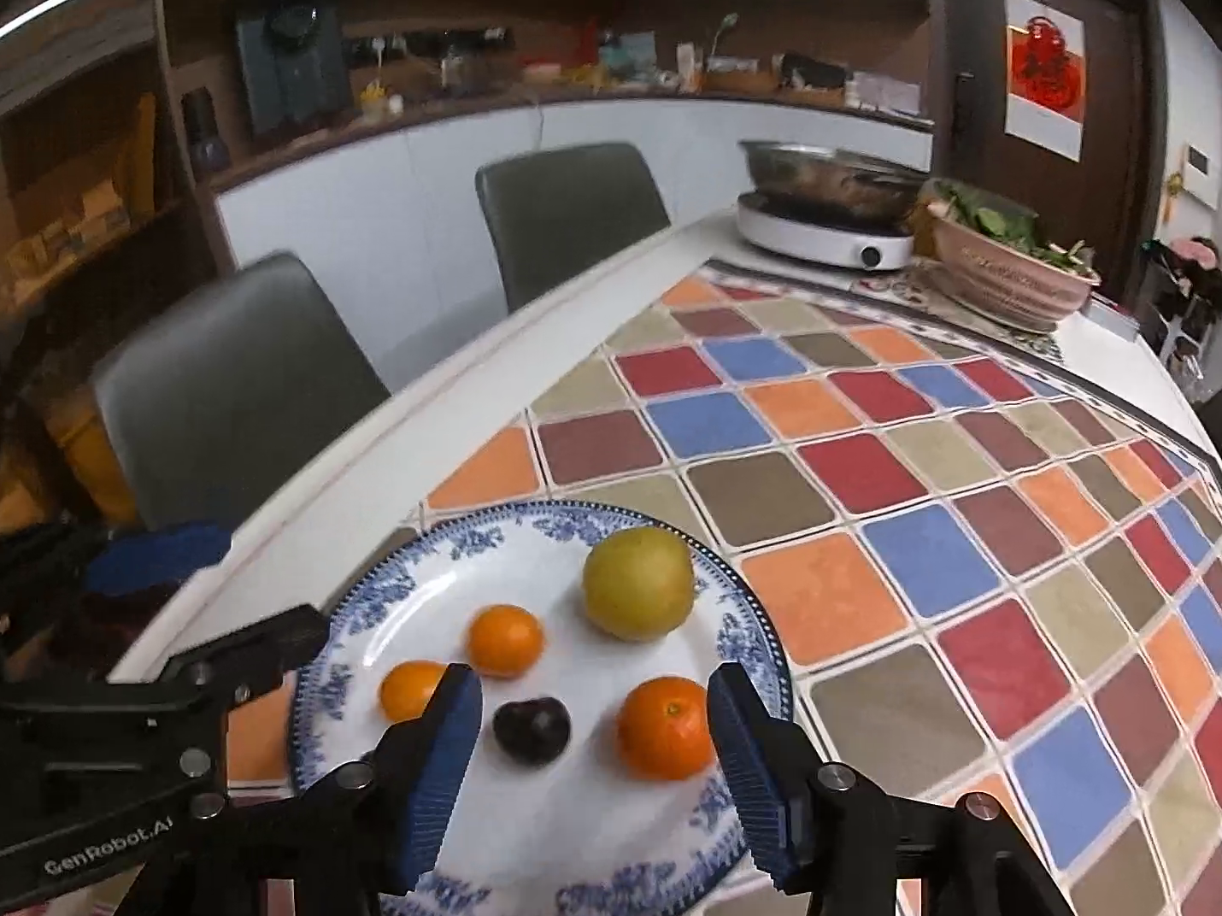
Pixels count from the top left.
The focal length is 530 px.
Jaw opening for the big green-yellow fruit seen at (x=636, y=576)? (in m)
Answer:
0.045 m.
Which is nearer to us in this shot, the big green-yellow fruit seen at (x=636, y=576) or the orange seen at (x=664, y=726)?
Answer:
The orange.
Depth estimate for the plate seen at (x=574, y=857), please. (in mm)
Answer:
166 mm.
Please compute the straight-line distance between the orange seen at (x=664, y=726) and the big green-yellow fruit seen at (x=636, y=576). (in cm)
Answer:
5.9 cm.
